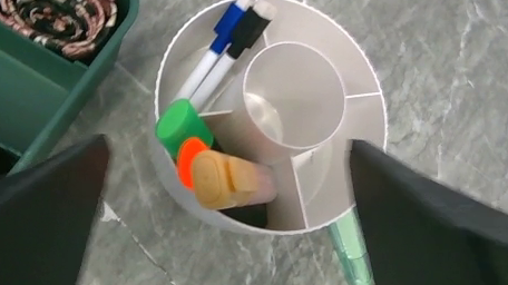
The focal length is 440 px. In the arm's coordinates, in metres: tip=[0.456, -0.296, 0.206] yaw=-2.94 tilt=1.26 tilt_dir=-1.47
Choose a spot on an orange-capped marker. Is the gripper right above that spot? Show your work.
Orange-capped marker: pixel (193, 147)
Going straight down, the gripper lands at: (191, 179)
Error right in the image ~ 0.000 m
Error up in the image ~ 0.015 m
Image right, in the arm's axes = (cos(yaw), sin(yaw)) = (cos(-2.94), sin(-2.94)) = (-0.980, -0.200)
Image up, in the arm's axes = (-sin(yaw), cos(yaw)) = (0.200, -0.980)
Move = error right * image right + error up * image up = 0.000 * (-0.980, -0.200) + 0.015 * (0.200, -0.980) = (0.003, -0.015) m
New position = tip + move = (0.456, -0.296) + (0.003, -0.015) = (0.459, -0.311) m
Distance to move = sqrt(0.003**2 + (-0.015)**2) = 0.015 m
Lined up (within 0.02 m)? 0.015 < 0.02, so yes
